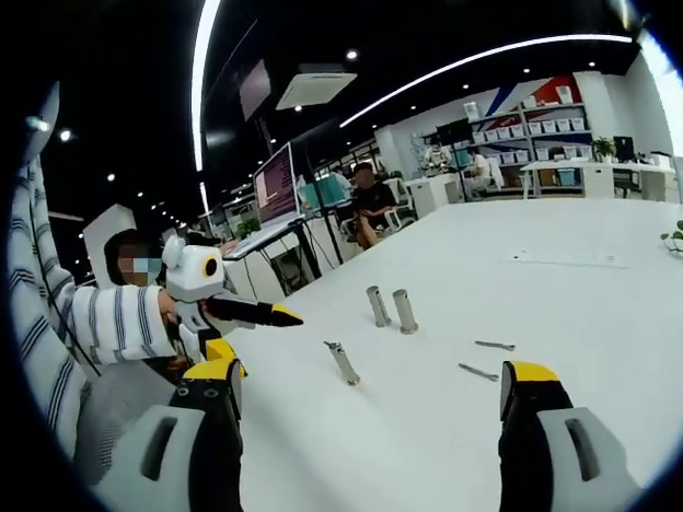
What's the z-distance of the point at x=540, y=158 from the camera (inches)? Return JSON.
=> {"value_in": 121.4}
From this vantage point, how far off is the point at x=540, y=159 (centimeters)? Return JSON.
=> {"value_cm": 309.6}
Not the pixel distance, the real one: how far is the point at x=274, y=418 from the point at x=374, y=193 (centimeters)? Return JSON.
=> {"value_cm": 240.5}
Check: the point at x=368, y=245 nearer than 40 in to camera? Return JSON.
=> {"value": false}
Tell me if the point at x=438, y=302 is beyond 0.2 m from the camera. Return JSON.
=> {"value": true}
